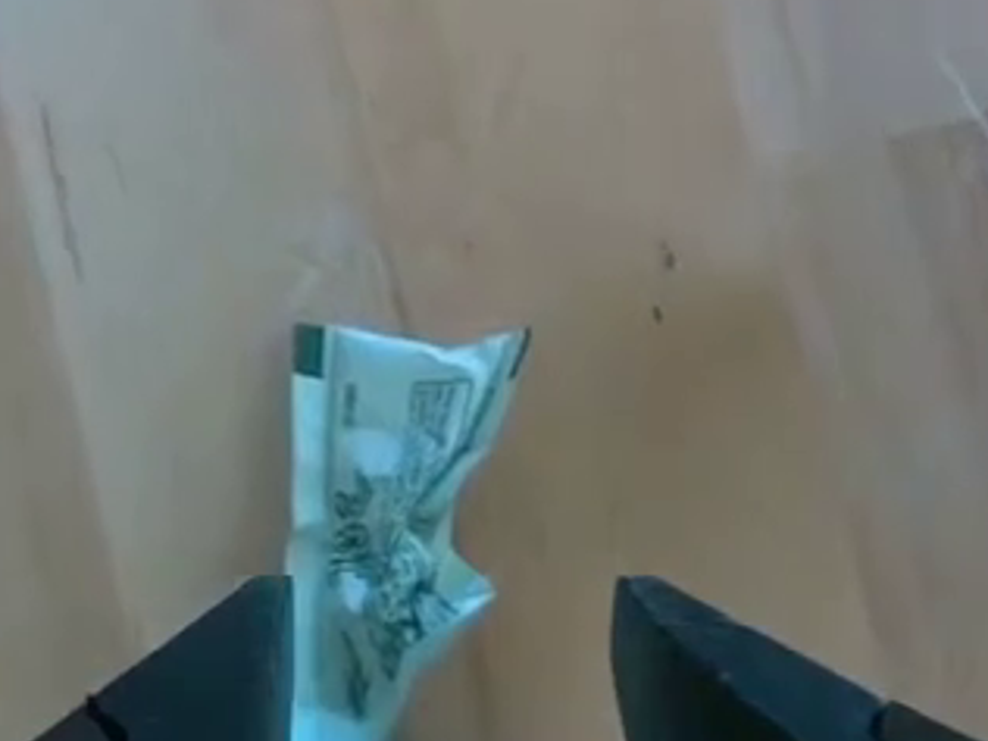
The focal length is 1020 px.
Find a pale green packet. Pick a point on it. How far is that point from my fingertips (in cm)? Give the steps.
Where the fingertips would meet: at (479, 628), depth ≈ 10.9 cm
Pale green packet: at (401, 401), depth ≈ 12.2 cm
Forward = object depth - fingertip depth = 12.2 - 10.9 = 1.3 cm
Right of the fingertips ≈ -0.8 cm
Down from the fingertips ≈ -2.5 cm
Straight-line distance = √(forward² + right² + down²) = √(1.3² + (-0.8)² + (-2.5)²) = 2.9 cm
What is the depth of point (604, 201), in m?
0.12
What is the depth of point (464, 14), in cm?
12.4
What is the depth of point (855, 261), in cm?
11.6
